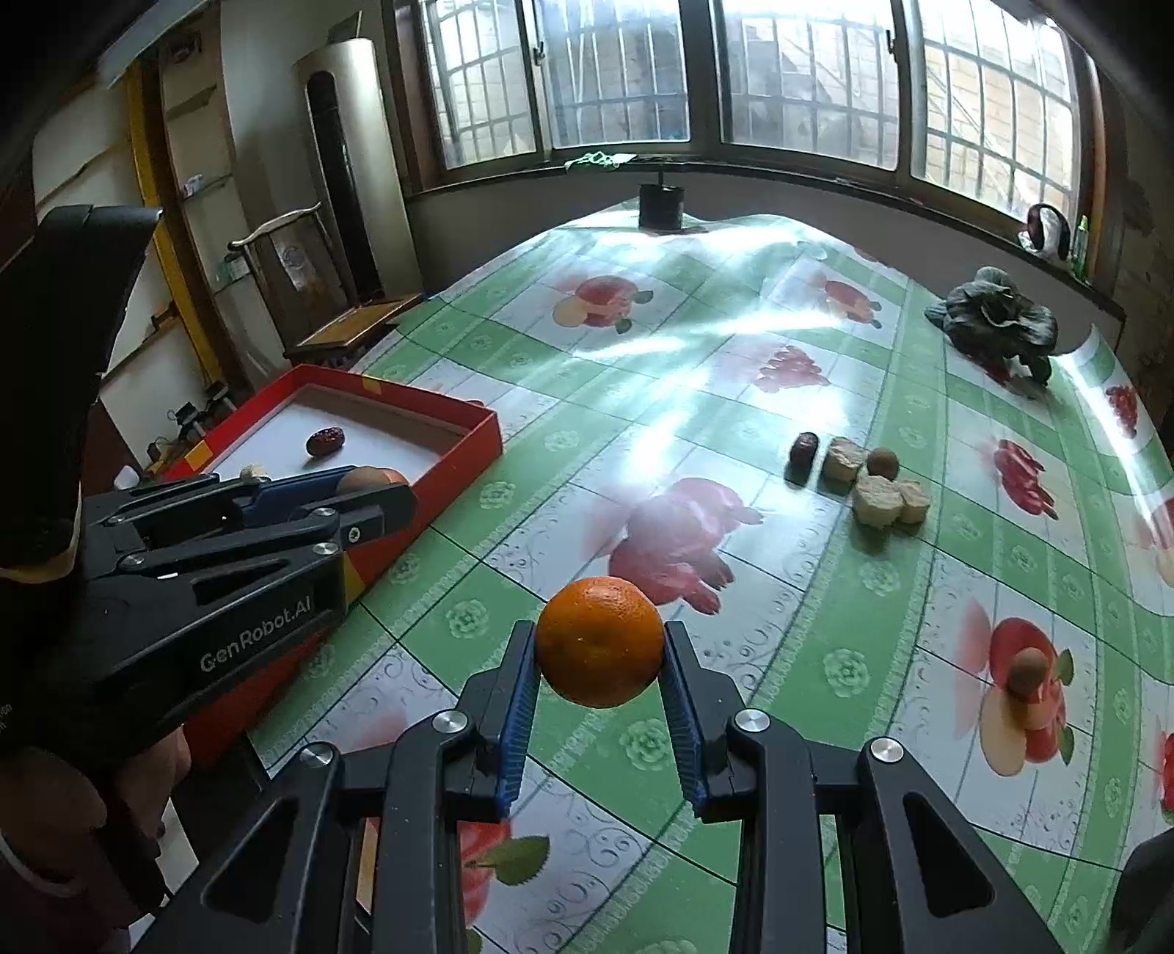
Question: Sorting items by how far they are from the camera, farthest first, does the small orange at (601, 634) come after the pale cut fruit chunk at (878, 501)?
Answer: yes

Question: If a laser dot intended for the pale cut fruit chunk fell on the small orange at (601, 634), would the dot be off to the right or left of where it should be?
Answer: left

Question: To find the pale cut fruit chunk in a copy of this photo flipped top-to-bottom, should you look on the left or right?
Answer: right

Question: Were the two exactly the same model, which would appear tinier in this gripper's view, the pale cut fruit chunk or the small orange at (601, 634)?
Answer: the pale cut fruit chunk

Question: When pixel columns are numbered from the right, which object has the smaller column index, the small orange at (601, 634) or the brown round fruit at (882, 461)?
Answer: the brown round fruit

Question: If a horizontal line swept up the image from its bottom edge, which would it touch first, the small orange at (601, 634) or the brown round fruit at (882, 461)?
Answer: the small orange

